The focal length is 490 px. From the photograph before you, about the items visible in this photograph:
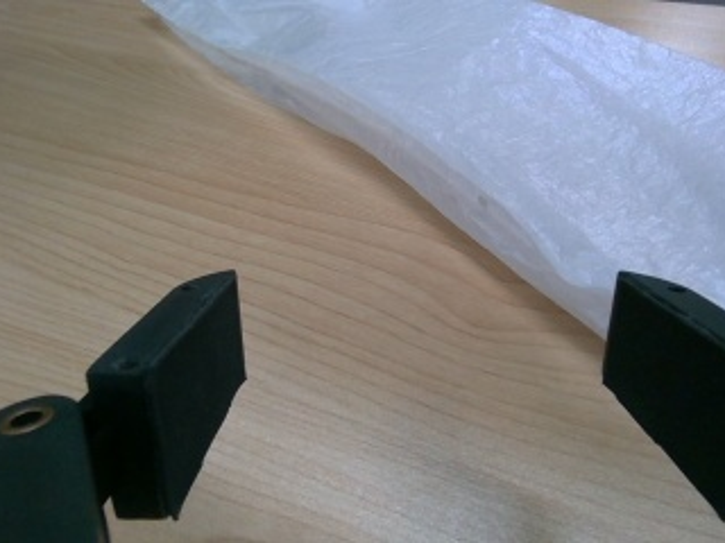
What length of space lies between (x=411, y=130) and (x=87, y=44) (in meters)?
0.28

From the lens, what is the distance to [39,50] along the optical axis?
0.37 m

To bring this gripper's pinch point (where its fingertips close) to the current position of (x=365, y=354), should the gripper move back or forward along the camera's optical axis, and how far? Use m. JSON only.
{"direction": "forward", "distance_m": 0.049}

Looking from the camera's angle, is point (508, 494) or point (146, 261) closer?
point (508, 494)

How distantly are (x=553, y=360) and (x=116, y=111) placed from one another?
0.28 meters

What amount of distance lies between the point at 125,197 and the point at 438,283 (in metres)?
0.15

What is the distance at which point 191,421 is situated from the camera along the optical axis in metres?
0.08

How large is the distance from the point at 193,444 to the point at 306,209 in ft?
0.49

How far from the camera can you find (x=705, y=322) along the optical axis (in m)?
0.07

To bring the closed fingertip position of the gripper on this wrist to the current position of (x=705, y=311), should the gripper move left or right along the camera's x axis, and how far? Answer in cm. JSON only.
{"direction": "right", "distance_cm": 4.3}

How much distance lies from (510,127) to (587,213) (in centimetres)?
7.7

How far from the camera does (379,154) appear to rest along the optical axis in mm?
245

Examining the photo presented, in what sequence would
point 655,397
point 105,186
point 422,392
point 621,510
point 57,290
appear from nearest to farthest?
1. point 655,397
2. point 621,510
3. point 422,392
4. point 57,290
5. point 105,186

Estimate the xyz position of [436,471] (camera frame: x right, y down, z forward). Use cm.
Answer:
(2.0, 5.4, 13.2)

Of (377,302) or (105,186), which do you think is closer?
(377,302)

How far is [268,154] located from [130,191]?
0.07m

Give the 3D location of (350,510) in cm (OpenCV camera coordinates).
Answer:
(-0.3, 6.1, 12.6)

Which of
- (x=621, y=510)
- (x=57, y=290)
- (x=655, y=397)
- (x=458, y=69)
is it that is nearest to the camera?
(x=655, y=397)

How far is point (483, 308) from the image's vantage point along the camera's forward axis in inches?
6.77

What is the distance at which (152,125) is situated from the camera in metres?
0.28

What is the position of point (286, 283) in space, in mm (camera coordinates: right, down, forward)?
(-28, 5, 185)

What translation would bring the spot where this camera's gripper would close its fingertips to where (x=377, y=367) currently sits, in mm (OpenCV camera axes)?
(-8, 24, 45)

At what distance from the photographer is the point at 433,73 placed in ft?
0.99

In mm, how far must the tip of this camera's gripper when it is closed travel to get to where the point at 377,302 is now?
65

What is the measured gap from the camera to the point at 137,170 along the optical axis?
0.809 ft

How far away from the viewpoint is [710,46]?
33.0cm

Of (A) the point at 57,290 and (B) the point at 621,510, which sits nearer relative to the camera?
(B) the point at 621,510
